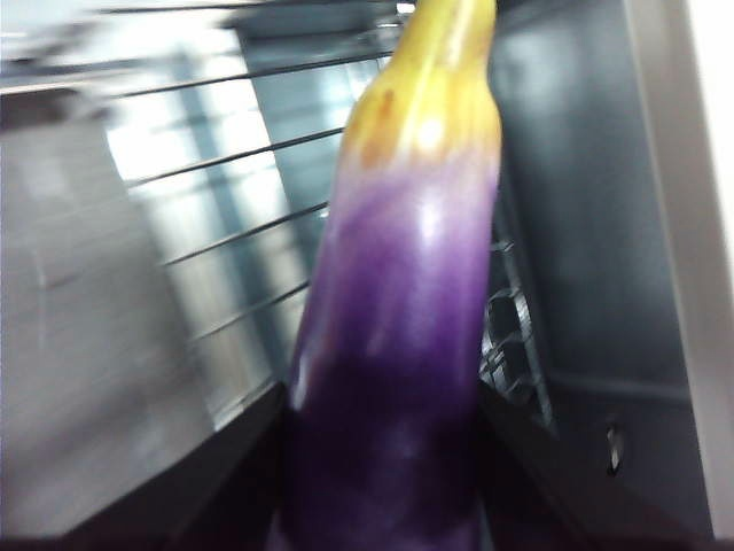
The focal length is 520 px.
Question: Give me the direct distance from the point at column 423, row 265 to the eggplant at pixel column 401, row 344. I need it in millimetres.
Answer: 15 mm

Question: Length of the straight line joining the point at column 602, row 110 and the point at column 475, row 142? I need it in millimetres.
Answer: 229 mm

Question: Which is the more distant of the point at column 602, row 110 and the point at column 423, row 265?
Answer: the point at column 602, row 110

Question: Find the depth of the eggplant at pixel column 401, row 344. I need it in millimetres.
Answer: 91 mm

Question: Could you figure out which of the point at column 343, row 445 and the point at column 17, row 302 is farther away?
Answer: the point at column 17, row 302

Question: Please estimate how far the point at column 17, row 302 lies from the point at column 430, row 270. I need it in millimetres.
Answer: 161 mm

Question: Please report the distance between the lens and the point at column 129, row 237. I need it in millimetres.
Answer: 208 mm

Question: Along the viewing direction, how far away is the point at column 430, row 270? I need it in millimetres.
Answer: 93 mm

